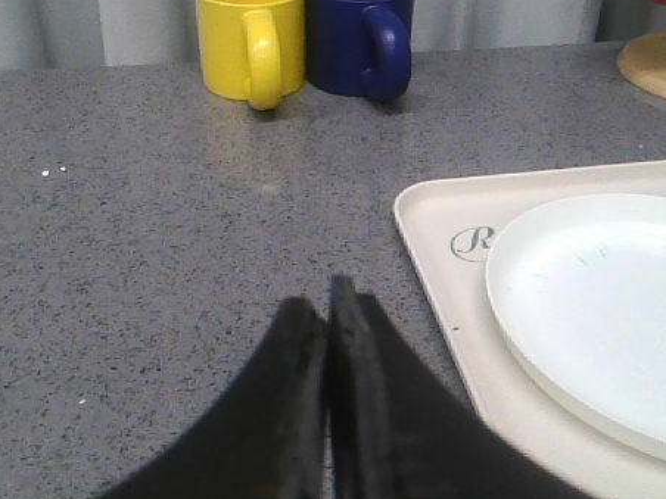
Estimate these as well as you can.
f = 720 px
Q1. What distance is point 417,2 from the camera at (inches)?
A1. About 24.7 inches

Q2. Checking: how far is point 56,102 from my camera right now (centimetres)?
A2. About 57.0 centimetres

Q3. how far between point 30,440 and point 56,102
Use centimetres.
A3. About 33.8 centimetres

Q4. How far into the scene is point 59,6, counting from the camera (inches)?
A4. About 24.5 inches

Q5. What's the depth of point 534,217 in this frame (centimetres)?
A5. About 41.4 centimetres

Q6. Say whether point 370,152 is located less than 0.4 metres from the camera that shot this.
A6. No

